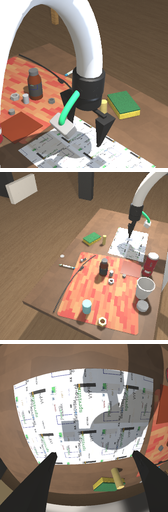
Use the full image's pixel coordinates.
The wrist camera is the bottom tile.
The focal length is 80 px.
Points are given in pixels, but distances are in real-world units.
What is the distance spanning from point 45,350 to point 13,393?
0.345 ft

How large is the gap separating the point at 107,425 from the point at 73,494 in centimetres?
270.8

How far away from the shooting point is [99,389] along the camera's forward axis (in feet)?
0.422

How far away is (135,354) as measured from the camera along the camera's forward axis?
0.307 feet

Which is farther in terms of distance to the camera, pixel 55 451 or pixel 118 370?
pixel 55 451

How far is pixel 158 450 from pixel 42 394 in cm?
37.3

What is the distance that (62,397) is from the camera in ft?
0.435

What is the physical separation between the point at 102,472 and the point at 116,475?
1.85 inches

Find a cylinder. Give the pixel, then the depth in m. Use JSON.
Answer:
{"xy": [117, 478], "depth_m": 0.183}

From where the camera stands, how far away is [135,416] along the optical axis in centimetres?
15.1

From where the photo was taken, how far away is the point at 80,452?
0.185 m

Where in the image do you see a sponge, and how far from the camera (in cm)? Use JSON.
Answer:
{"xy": [105, 484], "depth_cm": 21.9}

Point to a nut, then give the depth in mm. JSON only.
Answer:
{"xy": [160, 448], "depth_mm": 190}

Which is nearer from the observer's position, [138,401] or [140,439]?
[138,401]

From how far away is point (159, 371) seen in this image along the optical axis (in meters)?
0.102

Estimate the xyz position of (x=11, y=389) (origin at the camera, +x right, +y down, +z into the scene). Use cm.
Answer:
(-15.4, -8.0, 11.6)

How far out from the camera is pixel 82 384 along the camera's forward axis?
0.125 meters

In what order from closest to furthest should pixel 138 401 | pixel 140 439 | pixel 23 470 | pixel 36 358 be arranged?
pixel 36 358 → pixel 138 401 → pixel 140 439 → pixel 23 470

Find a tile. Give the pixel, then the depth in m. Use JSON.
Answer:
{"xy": [167, 404], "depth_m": 0.133}

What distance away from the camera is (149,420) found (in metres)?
0.156

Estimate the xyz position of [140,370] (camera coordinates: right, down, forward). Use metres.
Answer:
(0.108, -0.115, 0.108)
